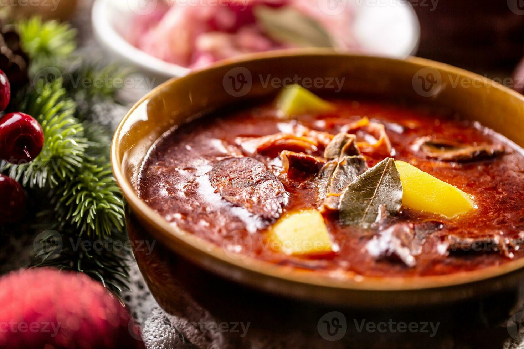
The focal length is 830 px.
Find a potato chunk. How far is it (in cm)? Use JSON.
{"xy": [432, 193], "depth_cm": 27.5}
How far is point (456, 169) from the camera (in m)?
0.30
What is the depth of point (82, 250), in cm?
29.0
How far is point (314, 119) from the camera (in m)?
0.34
